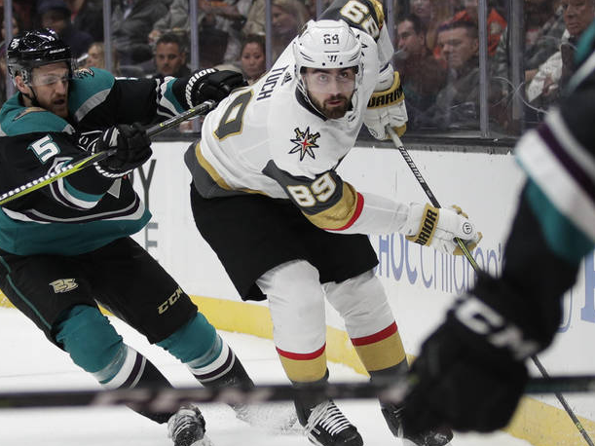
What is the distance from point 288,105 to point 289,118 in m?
0.06

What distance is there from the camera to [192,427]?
6.32 meters

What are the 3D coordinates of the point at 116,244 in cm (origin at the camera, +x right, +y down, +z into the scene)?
(-50, 6, 675)

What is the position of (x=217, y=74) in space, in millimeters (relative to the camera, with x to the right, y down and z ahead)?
(-231, -429, 7025)

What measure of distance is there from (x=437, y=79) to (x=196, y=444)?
112 inches

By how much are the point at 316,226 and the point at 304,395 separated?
394 cm

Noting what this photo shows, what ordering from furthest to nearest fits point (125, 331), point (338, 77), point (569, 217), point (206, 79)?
1. point (125, 331)
2. point (206, 79)
3. point (338, 77)
4. point (569, 217)

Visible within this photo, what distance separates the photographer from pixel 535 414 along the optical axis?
6404mm

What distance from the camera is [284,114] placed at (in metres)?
5.82

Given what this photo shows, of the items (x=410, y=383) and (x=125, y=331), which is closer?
(x=410, y=383)

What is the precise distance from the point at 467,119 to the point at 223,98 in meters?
1.41

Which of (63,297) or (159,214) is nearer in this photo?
(63,297)

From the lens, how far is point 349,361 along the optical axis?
860 cm

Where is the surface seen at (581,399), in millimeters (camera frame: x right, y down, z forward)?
(704, 438, 6055)

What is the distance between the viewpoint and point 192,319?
6.64 meters

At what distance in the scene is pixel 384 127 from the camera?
6884 mm

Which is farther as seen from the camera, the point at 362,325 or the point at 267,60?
the point at 267,60

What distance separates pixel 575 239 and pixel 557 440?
427cm

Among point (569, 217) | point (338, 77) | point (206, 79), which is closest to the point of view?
point (569, 217)

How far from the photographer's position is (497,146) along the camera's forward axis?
266 inches

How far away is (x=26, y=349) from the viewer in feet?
31.7

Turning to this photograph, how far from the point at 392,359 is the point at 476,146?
95cm

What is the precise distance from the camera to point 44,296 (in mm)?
6305
